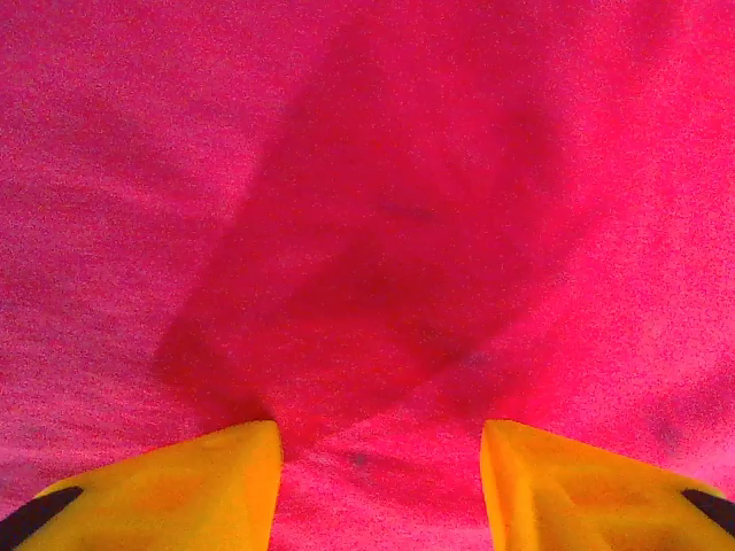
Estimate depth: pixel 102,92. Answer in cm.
roughly 6.0 cm
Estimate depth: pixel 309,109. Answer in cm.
roughly 7.1 cm
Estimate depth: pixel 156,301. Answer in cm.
roughly 7.5 cm
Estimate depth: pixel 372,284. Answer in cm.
roughly 8.3 cm
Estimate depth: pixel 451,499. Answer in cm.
roughly 10.5 cm
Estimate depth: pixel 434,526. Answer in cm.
roughly 11.0 cm
